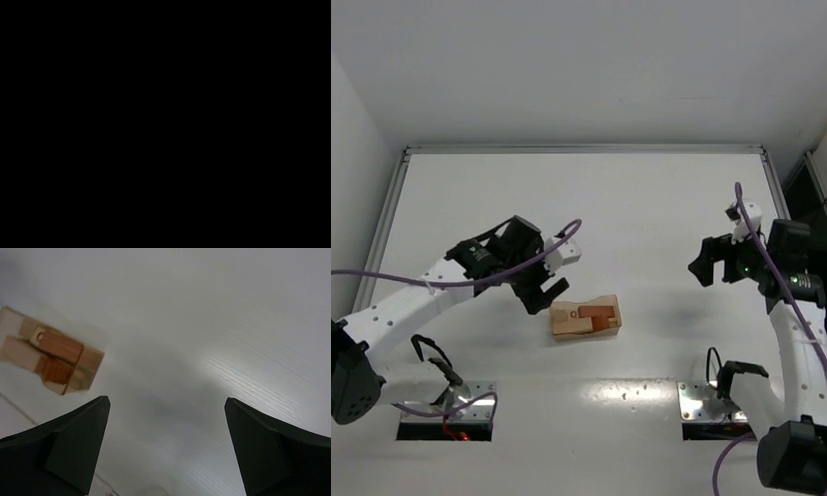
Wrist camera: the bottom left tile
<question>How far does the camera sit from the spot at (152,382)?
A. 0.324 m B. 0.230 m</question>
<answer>A. 0.324 m</answer>
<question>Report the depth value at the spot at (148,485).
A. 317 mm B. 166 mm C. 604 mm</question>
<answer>A. 317 mm</answer>
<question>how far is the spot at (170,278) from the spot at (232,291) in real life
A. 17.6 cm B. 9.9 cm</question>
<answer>B. 9.9 cm</answer>
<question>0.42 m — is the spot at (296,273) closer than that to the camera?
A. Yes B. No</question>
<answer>A. Yes</answer>
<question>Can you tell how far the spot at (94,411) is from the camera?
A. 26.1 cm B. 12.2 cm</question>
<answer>B. 12.2 cm</answer>
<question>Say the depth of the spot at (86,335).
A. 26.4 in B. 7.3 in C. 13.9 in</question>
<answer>C. 13.9 in</answer>
